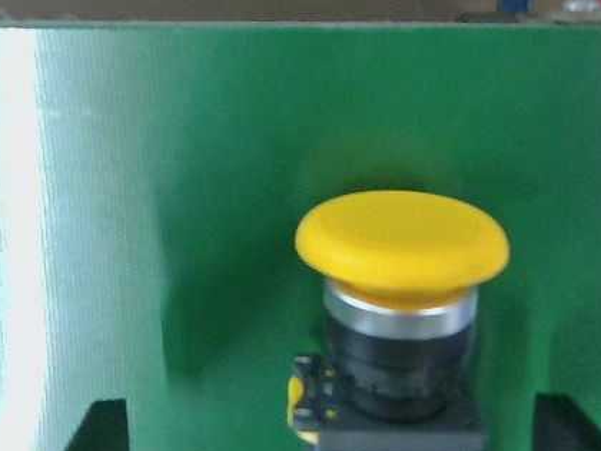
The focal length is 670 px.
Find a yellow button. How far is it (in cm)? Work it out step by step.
Position in the image: (399, 249)
Opposite edges: (298, 249), (508, 249)
Apparent size = 508 - 298 = 210 px
Real size ~ 4.1 cm
Distance from the camera = focal length * real size / apparent size = 670 * 4.1 / 210 = 13.1 cm
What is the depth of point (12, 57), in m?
0.14
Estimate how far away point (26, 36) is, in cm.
14.0
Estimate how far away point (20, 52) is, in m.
0.14
